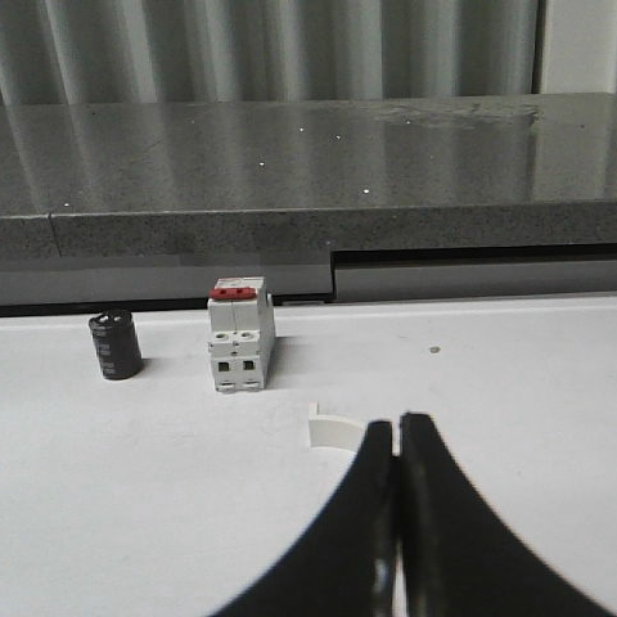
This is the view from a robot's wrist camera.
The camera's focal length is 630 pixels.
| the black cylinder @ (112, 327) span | 0.052 meters |
